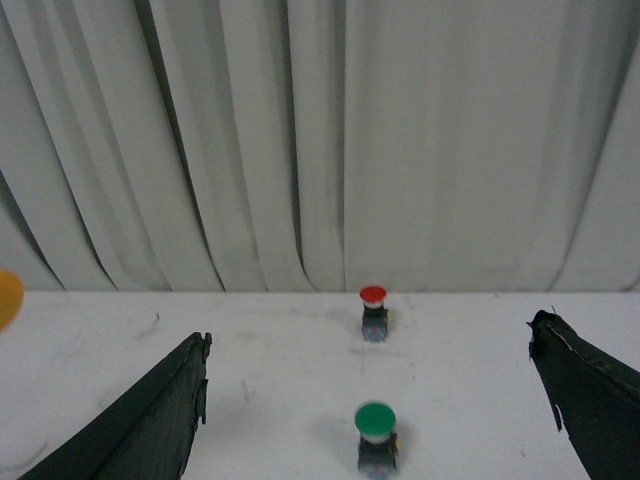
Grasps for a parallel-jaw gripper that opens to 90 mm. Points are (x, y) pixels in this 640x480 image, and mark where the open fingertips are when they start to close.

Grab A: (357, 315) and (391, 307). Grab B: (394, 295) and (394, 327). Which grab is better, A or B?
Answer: A

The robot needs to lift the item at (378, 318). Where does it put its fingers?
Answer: [[354, 310], [393, 309]]

